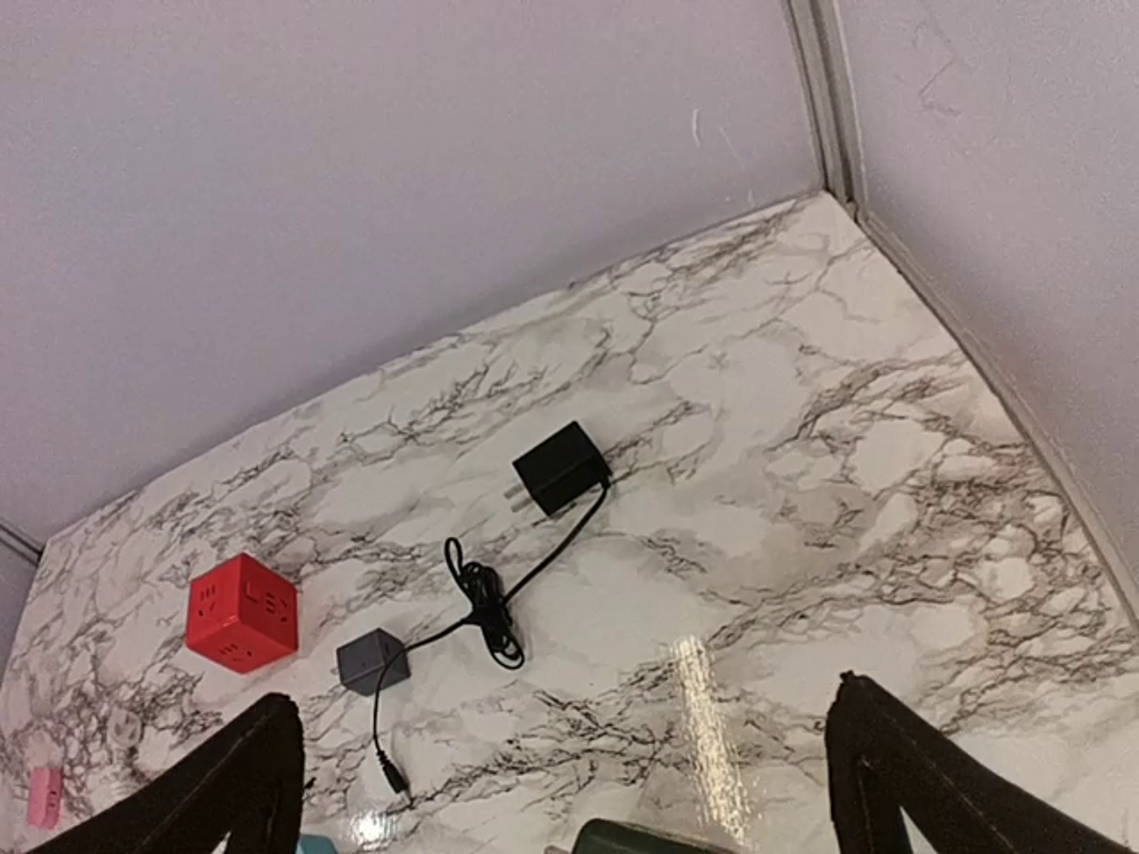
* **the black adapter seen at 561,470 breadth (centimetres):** 4.8
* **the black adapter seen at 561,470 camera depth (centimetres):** 36.2
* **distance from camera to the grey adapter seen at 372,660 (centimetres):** 32.6
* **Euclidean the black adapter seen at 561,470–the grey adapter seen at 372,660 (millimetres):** 159
